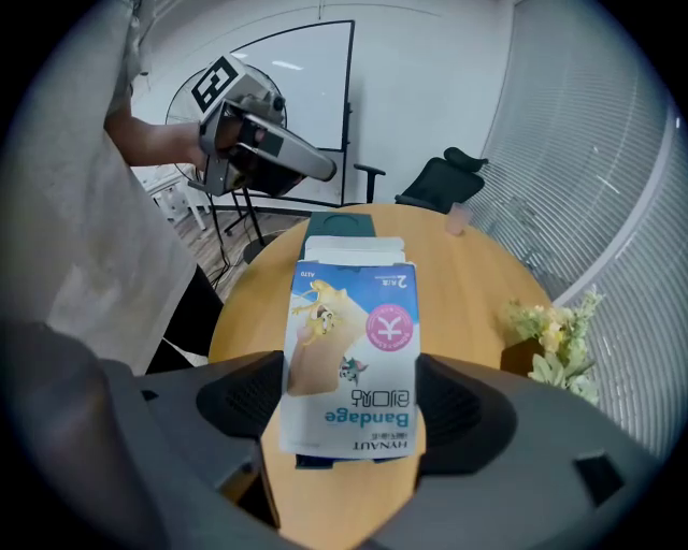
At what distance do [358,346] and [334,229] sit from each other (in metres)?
0.293

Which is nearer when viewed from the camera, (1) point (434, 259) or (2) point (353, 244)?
(2) point (353, 244)

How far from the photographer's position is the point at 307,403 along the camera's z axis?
0.248 feet

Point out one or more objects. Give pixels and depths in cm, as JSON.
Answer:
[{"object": "bandage box", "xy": [352, 345], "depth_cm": 8.7}]

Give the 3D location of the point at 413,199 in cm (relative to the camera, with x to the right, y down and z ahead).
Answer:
(29.6, -34.5, 65.7)

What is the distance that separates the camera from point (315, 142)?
2.996ft

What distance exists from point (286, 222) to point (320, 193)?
0.540 meters

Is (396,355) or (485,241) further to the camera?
(485,241)

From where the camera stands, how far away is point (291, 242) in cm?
40.8

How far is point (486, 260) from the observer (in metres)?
0.432

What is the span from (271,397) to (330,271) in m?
0.080

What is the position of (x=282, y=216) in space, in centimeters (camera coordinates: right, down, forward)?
(-81.1, -74.5, 187.2)

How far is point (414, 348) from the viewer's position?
84 mm

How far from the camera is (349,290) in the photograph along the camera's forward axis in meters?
0.097

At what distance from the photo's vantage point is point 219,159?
126 millimetres

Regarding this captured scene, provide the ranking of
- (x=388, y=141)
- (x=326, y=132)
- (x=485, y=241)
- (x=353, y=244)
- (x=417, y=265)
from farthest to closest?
(x=388, y=141) → (x=326, y=132) → (x=485, y=241) → (x=417, y=265) → (x=353, y=244)

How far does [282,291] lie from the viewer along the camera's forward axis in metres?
0.309

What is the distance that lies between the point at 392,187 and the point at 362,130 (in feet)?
1.824
